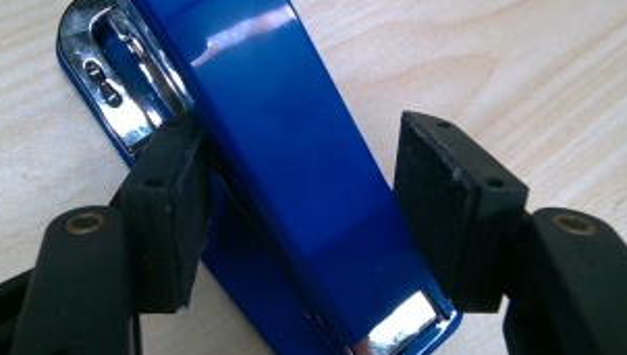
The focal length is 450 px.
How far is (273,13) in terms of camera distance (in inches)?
3.16

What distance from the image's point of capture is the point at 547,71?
0.154m

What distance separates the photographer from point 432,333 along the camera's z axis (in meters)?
0.108

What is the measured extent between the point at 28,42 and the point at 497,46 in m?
0.149

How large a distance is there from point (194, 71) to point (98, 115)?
0.145 feet

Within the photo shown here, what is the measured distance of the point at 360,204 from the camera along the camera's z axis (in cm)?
8.8

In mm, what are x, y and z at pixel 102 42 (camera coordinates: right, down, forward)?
(-53, -34, 107)

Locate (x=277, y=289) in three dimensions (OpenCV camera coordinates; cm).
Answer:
(-0.9, 2.6, 10.6)

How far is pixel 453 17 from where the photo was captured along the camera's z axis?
0.152m

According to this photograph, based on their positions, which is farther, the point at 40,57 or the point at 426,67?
the point at 426,67

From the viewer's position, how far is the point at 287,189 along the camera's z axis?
82 mm

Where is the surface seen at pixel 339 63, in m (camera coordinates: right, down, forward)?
(0.008, -0.036, 0.142)

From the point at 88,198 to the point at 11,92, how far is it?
0.040 metres

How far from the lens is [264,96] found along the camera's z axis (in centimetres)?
8.0

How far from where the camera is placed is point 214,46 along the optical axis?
0.253 ft

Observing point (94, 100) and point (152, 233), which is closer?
point (152, 233)

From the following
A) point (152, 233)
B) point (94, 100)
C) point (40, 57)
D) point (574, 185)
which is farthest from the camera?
point (574, 185)

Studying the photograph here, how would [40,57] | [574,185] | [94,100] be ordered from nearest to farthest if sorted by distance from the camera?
1. [94,100]
2. [40,57]
3. [574,185]

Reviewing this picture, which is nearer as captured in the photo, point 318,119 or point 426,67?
point 318,119

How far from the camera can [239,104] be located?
7.9 centimetres

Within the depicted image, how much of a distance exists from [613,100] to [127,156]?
0.505 ft
